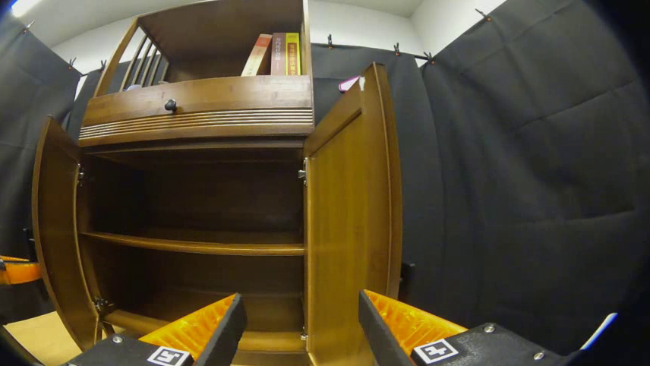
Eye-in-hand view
> closer to camera: the point at (x=415, y=203) or the dark knob at (x=170, y=105)? Reply in plain English.
I'd say the dark knob at (x=170, y=105).
> Estimate the camera's range to the wooden shoe cabinet at (x=199, y=112). Reply in plain English.
It's roughly 41.7 centimeters from the lens.
> Would you say the bare shelf at (x=191, y=244) sits under 69 centimeters away from the camera?
yes
> For this image, determine the depth of the point at (x=256, y=263). Reply in plain English.
Close to 79.3 centimeters.
> The point at (x=384, y=181) — depth? Reply in plain English.
The point at (x=384, y=181) sits about 17.7 centimeters away.
